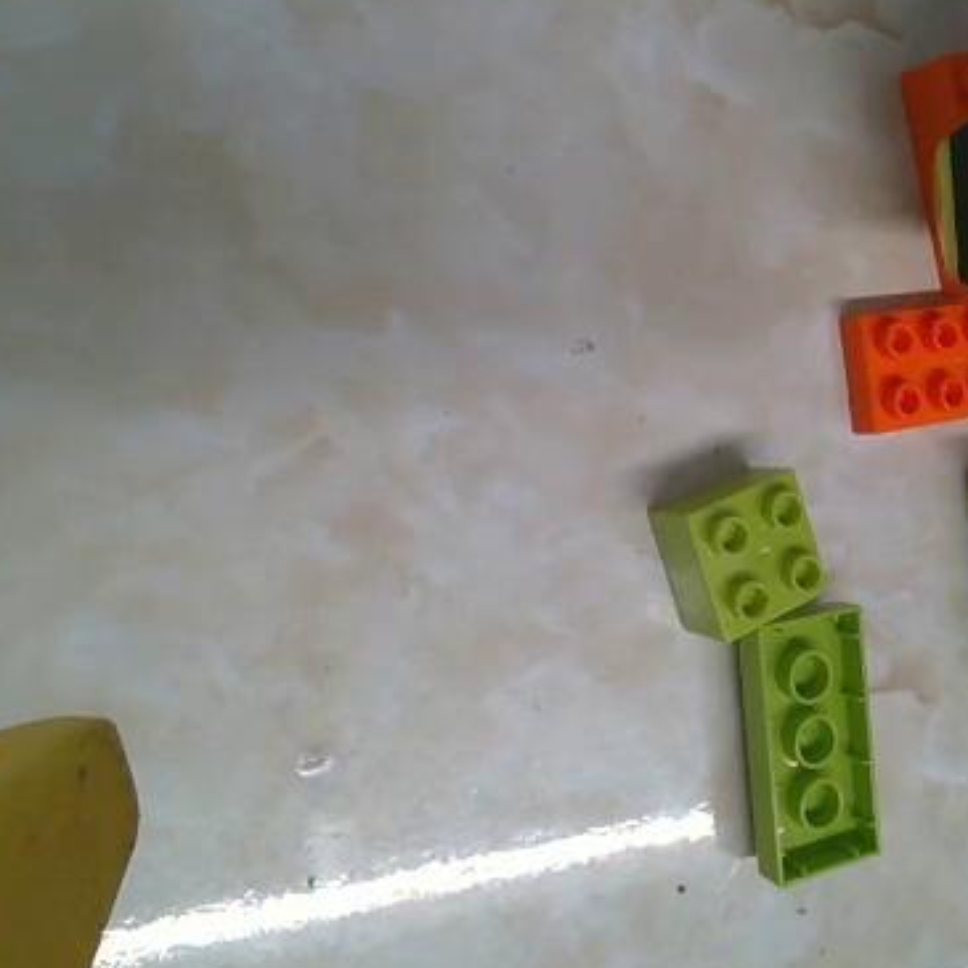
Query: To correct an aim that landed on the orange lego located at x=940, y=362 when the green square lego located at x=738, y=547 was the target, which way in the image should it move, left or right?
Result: left
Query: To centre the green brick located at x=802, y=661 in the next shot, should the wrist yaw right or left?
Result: right
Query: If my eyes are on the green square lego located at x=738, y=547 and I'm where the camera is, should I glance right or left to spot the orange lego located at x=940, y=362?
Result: right
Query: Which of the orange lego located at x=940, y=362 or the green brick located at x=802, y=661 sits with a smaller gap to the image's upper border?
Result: the orange lego
